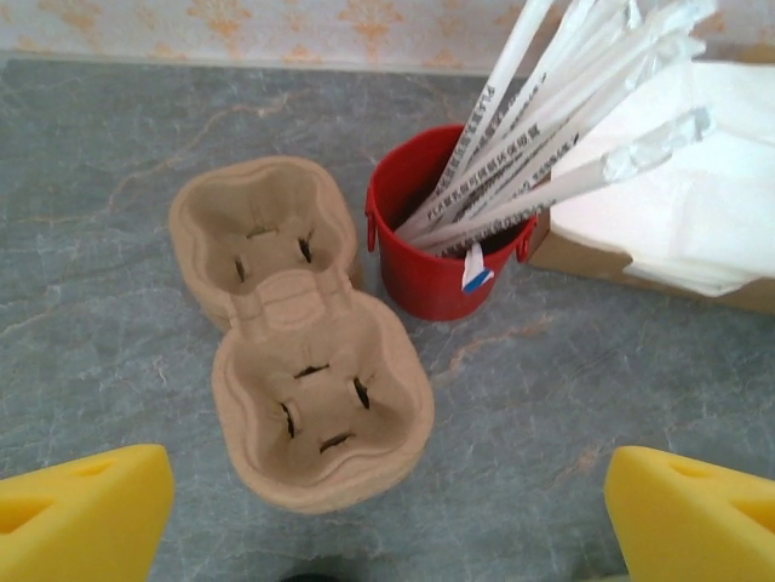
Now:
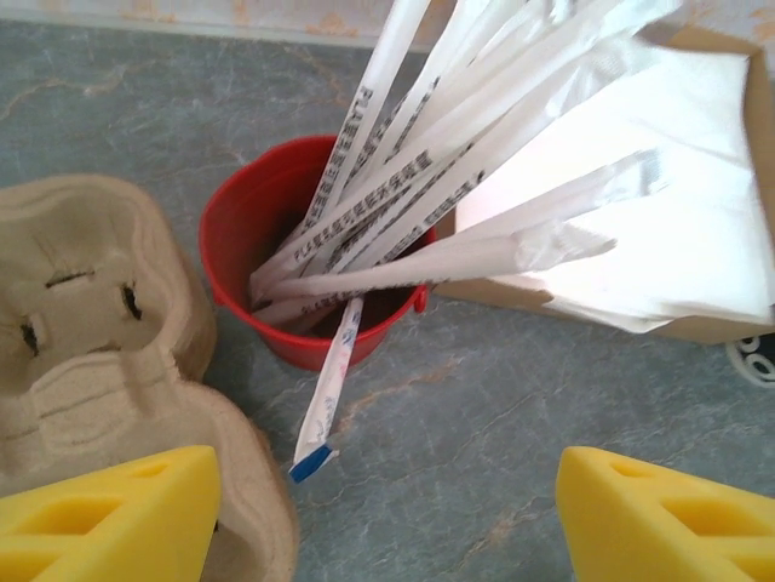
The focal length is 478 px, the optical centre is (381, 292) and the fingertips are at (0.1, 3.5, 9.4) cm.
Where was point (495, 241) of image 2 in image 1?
[588, 166]
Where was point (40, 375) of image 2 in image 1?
[260, 281]
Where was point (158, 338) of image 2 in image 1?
[334, 264]
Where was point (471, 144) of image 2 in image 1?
[569, 118]
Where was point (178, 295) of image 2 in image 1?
[349, 235]
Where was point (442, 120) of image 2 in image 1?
[548, 102]
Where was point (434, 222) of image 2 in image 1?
[540, 178]
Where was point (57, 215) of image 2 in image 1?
[265, 183]
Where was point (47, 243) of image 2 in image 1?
[255, 204]
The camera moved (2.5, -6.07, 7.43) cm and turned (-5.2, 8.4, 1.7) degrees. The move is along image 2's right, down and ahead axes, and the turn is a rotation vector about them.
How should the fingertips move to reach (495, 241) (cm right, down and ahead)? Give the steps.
In image 1: (588, 166)
Lens distortion: small
Without the rotation = (588, 166) rotated by (5.2, -8.4, -1.7) degrees = (509, 121)
Parallax in y = 121 − 241 = -120 px
Pixels from centre = 121 − 292 = -171 px
Depth = (focal length × move down − pixels from centre × move ahead) / parallax = (478 × (-6.07) − (-171) × 7.43) / (-120) = (-2901.46 − (-1270.53)) / (-120) = -1630.93 / (-120) = 13.6 cm
Right of the camera = (x − centre x) × depth / focal length = (495 − 381) × 13.6 / 478 = 3.2 cm
Down from the camera = (y − centre y) × depth / focal length = (241 − 292) × 13.6 / 478 = -1.5 cm
Offset = (right, down, depth) − fingertips = (3.2, -1.5, 13.6) − (0.1, 3.5, 9.4) = (3.1, -5.0, 4.2) cm
Would the fingertips close on that exact spot? no
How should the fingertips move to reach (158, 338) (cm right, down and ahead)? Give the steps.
In image 1: (334, 264)
Lens distortion: small
Without the rotation = (334, 264) rotated by (5.2, -8.4, -1.7) degrees = (259, 221)
Parallax in y = 221 − 338 = -117 px
Pixels from centre = 221 − 292 = -71 px
Depth = (focal length × move down − pixels from centre × move ahead) / parallax = (478 × (-6.07) − (-71) × 7.43) / (-117) = (-2901.46 − (-527.53)) / (-117) = -2373.93 / (-117) = 20.3 cm
Right of the camera = (x − centre x) × depth / focal length = (158 − 381) × 20.3 / 478 = -9.5 cm
Down from the camera = (y − centre y) × depth / focal length = (338 − 292) × 20.3 / 478 = 2.0 cm
Offset = (right, down, depth) − fingertips = (-9.5, 2.0, 20.3) − (0.1, 3.5, 9.4) = (-9.6, -1.5, 10.9) cm
Would the fingertips close on that exact spot? no
